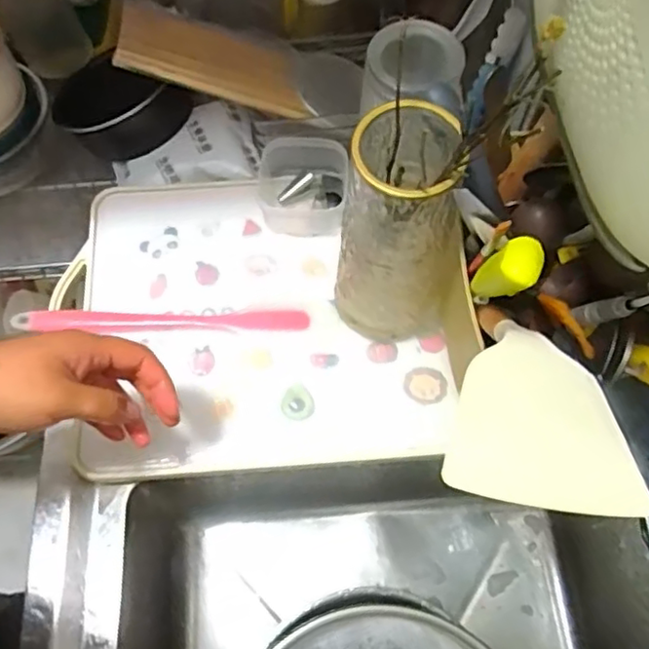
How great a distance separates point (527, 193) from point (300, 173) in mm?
235

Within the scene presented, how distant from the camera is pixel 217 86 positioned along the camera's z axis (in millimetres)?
549

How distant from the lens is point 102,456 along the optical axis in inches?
19.56

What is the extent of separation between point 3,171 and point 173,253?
0.215 meters

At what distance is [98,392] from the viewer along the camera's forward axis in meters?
0.384

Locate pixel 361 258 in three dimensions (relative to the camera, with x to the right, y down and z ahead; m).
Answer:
(0.025, -0.045, 0.434)

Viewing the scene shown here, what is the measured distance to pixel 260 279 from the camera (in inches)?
22.20

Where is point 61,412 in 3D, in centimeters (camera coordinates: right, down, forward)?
(-15.3, 5.1, 36.7)

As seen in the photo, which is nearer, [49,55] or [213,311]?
[213,311]

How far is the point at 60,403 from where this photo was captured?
36.5cm

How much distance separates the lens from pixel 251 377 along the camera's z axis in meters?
0.522

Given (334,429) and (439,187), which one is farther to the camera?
(334,429)

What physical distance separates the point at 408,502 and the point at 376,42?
47.3cm

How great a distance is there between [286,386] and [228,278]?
0.382ft

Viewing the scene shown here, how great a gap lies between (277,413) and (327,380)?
0.163 ft

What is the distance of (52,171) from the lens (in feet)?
2.141

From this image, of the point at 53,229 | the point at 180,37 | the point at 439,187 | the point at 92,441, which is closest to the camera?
the point at 439,187

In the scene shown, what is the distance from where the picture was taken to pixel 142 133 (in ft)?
2.118

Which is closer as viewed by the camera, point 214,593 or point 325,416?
point 325,416

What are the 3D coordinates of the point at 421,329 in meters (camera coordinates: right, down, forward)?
(0.083, 0.005, 0.539)

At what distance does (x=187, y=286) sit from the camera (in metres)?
0.562

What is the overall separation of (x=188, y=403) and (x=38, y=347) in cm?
16.4

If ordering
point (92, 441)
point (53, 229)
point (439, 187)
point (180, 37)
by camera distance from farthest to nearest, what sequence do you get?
point (53, 229), point (180, 37), point (92, 441), point (439, 187)
